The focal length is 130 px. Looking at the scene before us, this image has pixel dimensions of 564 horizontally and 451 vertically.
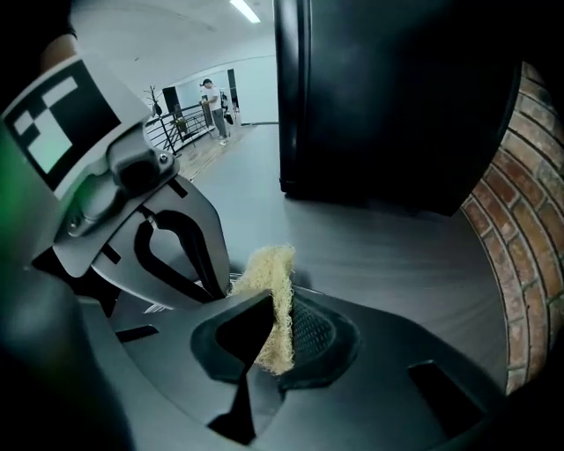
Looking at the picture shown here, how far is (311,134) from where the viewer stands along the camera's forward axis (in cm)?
15.0

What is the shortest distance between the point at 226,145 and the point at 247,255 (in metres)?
3.062

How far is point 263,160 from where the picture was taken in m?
0.338

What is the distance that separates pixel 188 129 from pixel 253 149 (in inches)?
147.00

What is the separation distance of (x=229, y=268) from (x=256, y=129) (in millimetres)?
663

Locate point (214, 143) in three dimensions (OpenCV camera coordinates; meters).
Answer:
(-1.549, -1.871, 2.666)

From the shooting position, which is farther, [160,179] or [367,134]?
[367,134]

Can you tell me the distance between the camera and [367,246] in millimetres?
172

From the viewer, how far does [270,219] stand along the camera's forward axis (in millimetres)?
208

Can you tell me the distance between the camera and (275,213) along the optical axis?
8.52 inches

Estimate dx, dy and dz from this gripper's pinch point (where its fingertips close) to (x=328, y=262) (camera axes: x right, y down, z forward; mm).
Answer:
(68, -1, 54)

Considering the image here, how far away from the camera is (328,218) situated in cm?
20.7

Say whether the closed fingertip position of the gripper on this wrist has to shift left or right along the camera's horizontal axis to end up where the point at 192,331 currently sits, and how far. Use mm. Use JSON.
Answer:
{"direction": "left", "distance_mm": 27}

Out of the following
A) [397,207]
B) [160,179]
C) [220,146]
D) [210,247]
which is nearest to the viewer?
[160,179]

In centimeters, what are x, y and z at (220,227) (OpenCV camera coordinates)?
(-5.0, 0.4, 10.7)

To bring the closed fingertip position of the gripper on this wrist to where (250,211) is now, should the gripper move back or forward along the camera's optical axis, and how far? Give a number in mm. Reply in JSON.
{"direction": "forward", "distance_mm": 114}

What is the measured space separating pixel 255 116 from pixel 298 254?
14.646ft

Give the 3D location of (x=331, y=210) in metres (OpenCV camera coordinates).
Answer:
(0.088, -0.021, 0.218)

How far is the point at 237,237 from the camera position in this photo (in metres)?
0.188

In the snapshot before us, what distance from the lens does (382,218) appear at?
20.4 cm

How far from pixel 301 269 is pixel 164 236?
0.768 feet

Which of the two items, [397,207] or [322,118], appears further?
[397,207]

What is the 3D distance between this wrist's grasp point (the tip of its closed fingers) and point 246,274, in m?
0.031

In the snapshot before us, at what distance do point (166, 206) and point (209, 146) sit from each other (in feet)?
11.140

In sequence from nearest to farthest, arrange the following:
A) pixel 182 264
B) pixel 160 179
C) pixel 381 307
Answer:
pixel 160 179 → pixel 381 307 → pixel 182 264

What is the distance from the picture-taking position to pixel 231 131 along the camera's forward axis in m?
3.117

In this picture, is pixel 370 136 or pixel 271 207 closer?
pixel 370 136
